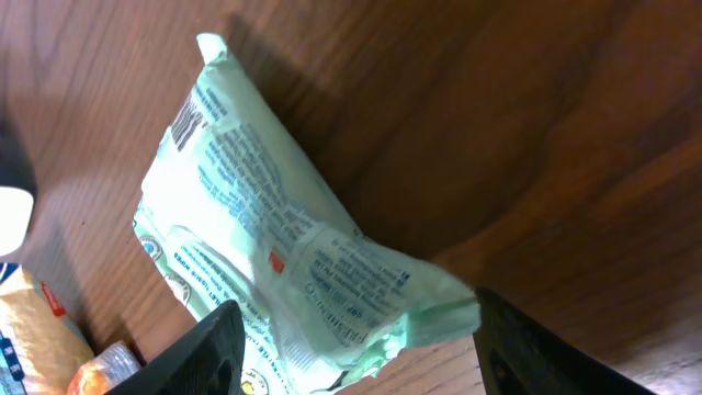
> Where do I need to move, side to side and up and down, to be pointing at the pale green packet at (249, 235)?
It needs 26 mm to the left and 22 mm up.
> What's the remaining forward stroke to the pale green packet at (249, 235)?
About 10 mm.
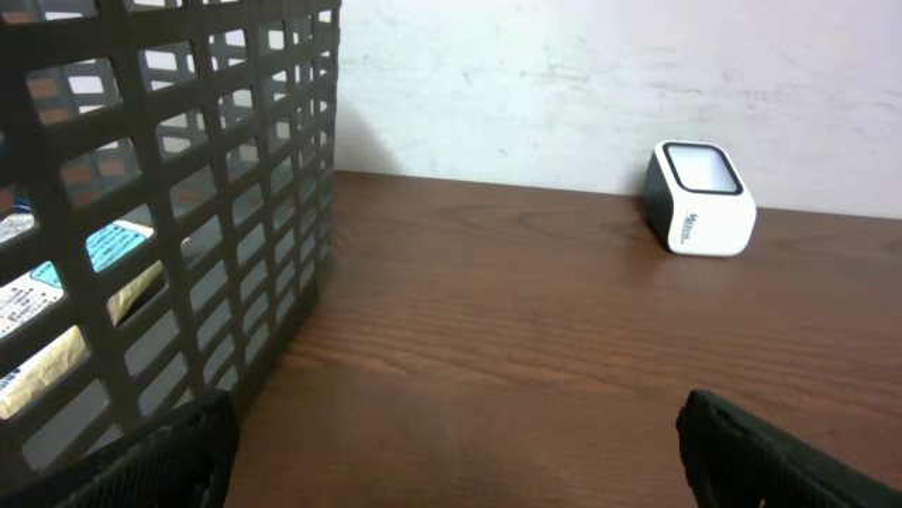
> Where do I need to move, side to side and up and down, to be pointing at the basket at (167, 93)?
It needs 92 mm to the left and 54 mm up.
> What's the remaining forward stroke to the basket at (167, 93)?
About 83 mm.
